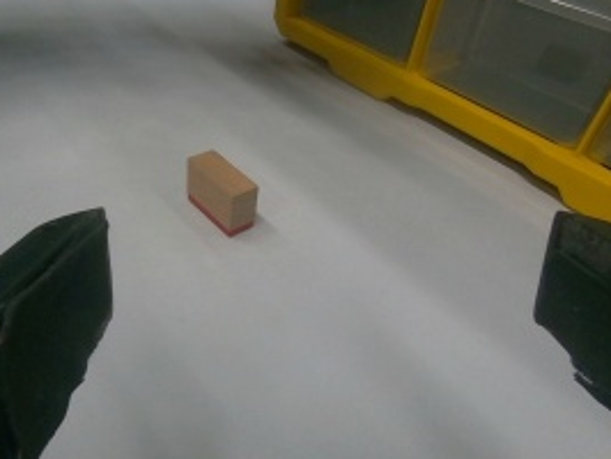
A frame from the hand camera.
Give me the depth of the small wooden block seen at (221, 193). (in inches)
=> 8.8 in
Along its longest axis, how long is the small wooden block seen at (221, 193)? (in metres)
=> 0.042 m
